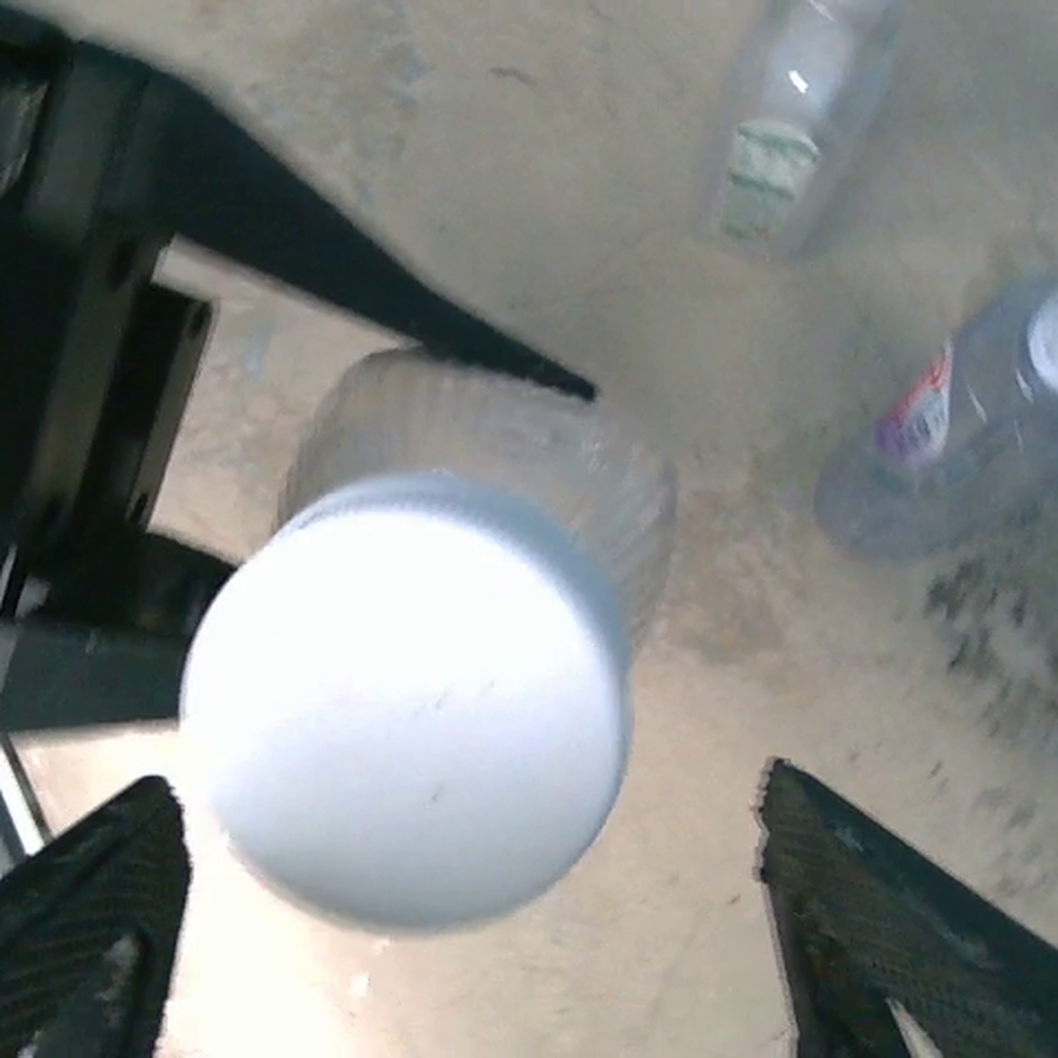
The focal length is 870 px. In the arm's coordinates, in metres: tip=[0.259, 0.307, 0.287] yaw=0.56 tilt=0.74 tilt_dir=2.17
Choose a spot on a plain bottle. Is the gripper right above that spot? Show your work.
Plain bottle: at (1043, 391)
Where the gripper would land: (472, 818)
Error right in the picture ≈ 0.144 m
Error up in the picture ≈ 0.096 m
Picture right, in the arm's axes = (cos(yaw), sin(yaw)) = (cos(0.56), sin(0.56)) = (0.847, 0.531)
Picture up, in the arm's axes = (-sin(yaw), cos(yaw)) = (-0.531, 0.847)
Move = error right × picture right + error up × picture up = 0.144 × (0.847, 0.531) + 0.096 × (-0.531, 0.847) = (0.071, 0.158) m
New position = tip + move = (0.259, 0.307) + (0.071, 0.158) = (0.330, 0.465) m
Distance to move = √(0.071² + 0.158²) = 0.173 m
Lined up (within 0.02 m)? 0.173 ≥ 0.02, so no
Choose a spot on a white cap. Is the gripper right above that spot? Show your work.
White cap: at (406, 726)
Where the gripper would land: (472, 818)
Error right in the picture ≈ -0.004 m
Error up in the picture ≈ 0.008 m
Picture right, in the arm's axes = (cos(yaw), sin(yaw)) = (cos(0.56), sin(0.56)) = (0.847, 0.531)
Picture up, in the arm's axes = (-sin(yaw), cos(yaw)) = (-0.531, 0.847)
Move = error right × picture right + error up × picture up = -0.004 × (0.847, 0.531) + 0.008 × (-0.531, 0.847) = (-0.008, 0.005) m
New position = tip + move = (0.259, 0.307) + (-0.008, 0.005) = (0.251, 0.312) m
Distance to move = √((-0.008)² + 0.005²) = 0.009 m
Lined up (within 0.02 m)? 0.009 < 0.02, so yes
